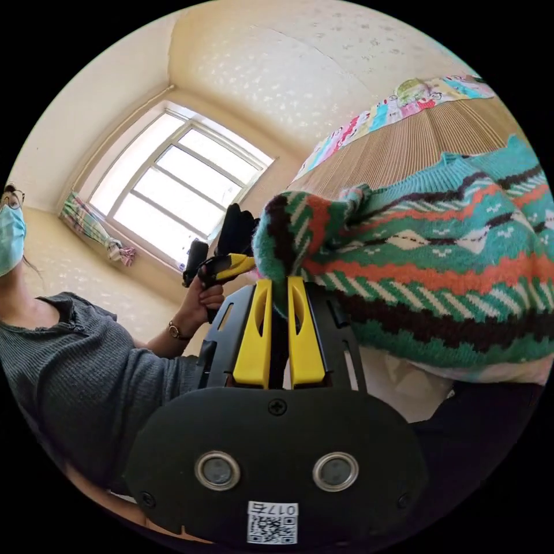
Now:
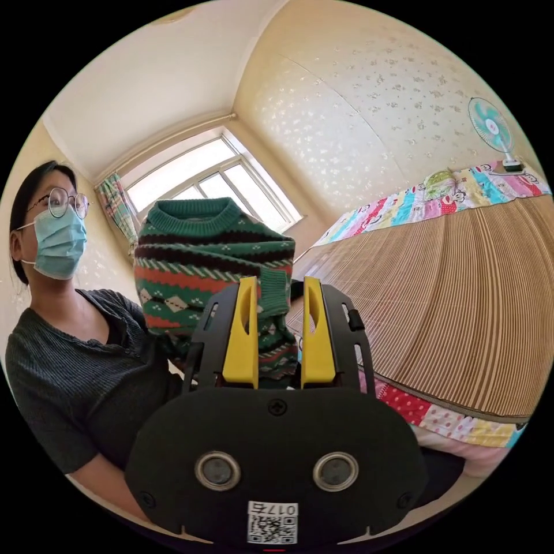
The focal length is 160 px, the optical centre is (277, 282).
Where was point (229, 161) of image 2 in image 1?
[180, 130]
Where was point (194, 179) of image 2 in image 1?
[149, 160]
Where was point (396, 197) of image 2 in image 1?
[368, 112]
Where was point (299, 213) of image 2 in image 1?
[269, 157]
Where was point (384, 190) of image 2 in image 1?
[353, 110]
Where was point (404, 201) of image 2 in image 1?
[378, 112]
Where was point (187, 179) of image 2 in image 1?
[142, 163]
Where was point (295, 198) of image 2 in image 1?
[261, 142]
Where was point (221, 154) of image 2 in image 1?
[170, 127]
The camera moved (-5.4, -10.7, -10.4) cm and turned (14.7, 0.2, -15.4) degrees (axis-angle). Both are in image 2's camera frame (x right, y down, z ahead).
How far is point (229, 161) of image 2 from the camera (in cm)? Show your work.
In image 1: (180, 130)
Lens distortion: too large to triangulate
Depth by eye ≈ 186.3 cm
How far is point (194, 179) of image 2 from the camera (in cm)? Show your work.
In image 1: (149, 160)
Lens distortion: too large to triangulate
Depth by eye ≈ 172.0 cm
